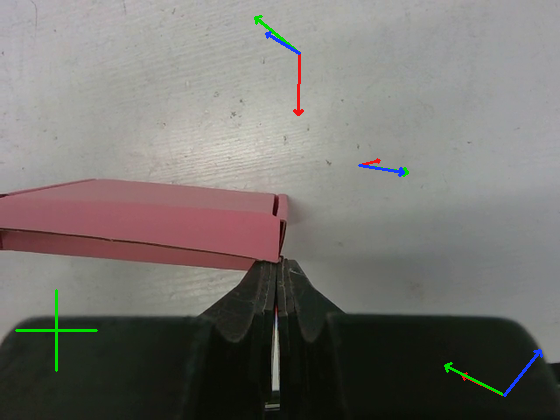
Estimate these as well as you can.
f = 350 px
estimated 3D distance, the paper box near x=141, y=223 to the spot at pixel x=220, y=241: 35 mm.
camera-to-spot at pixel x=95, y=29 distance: 238 mm.
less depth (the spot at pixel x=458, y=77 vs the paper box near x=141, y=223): The paper box near x=141, y=223.
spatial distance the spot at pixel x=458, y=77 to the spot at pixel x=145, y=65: 204 mm.
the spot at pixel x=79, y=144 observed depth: 243 mm.
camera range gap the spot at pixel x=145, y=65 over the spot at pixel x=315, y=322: 157 mm.
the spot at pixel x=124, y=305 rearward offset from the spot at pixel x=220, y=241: 103 mm.
